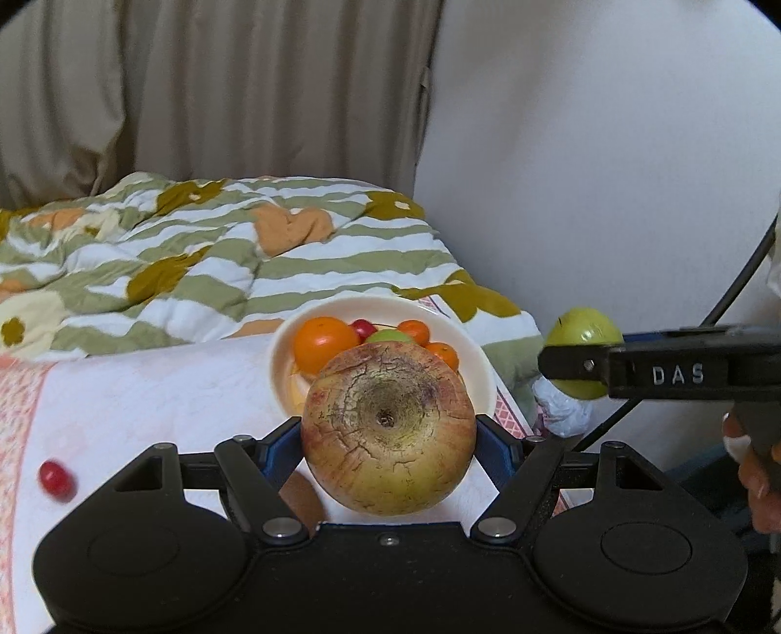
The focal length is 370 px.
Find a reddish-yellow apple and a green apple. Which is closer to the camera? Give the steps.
Reddish-yellow apple: at (388, 430), depth: about 12.0 cm
Green apple: at (581, 331), depth: about 17.8 cm
Compare the depths: 12.0 < 17.8
Answer: reddish-yellow apple
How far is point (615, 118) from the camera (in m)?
0.534
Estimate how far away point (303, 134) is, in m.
1.204
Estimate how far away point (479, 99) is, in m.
0.896
